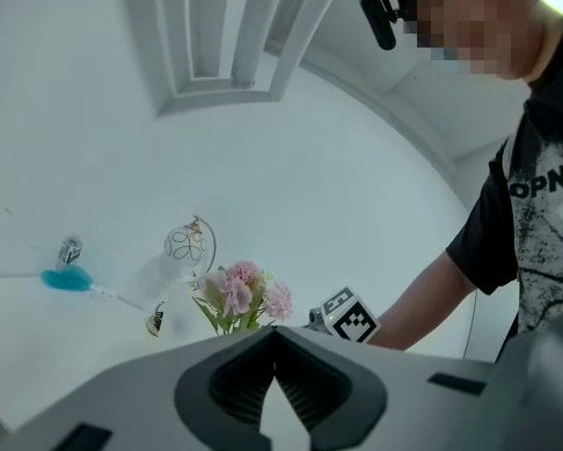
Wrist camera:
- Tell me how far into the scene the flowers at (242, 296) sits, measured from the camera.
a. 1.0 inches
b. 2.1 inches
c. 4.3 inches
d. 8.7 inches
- d.
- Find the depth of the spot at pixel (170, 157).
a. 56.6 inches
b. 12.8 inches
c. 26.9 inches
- c.
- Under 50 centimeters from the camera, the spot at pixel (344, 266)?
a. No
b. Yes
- a.
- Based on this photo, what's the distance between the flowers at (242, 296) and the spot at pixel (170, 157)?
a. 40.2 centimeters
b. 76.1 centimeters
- b.
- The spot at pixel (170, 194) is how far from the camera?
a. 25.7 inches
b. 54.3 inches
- a.
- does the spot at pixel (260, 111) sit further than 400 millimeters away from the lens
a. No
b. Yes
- b.
